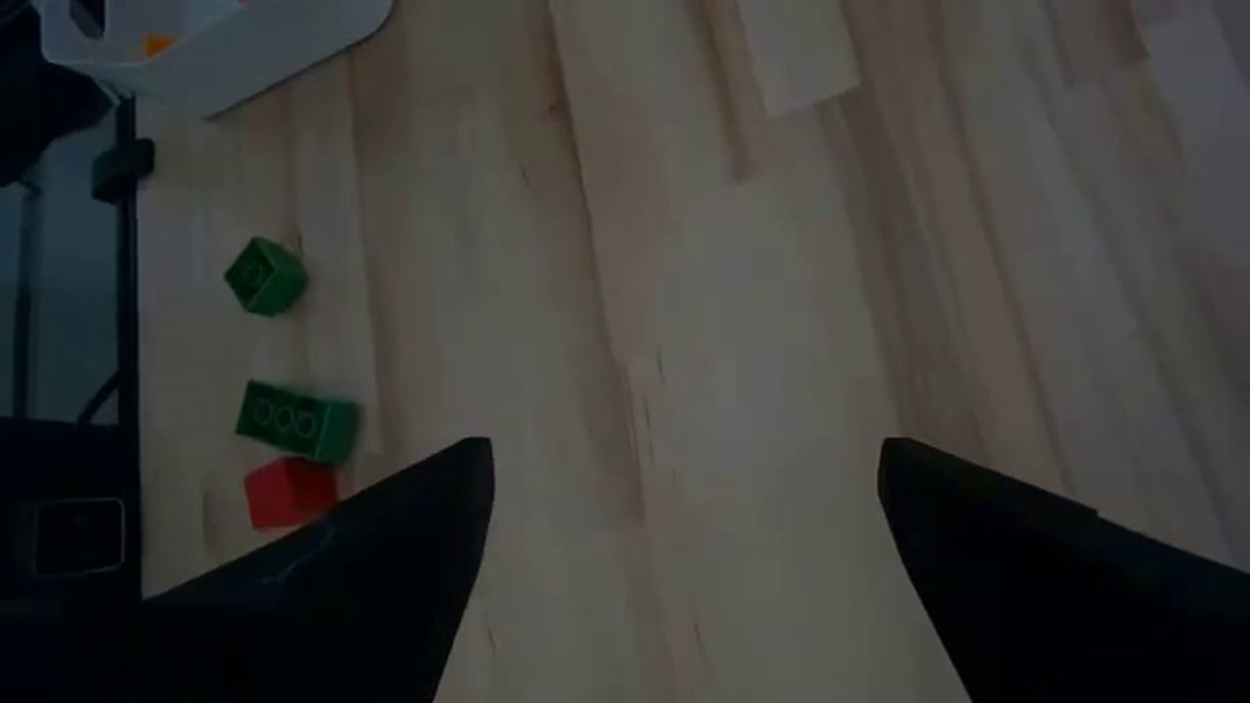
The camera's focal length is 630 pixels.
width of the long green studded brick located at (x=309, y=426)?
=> about 31 millimeters
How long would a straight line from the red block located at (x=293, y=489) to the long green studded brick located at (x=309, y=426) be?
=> about 32 millimeters
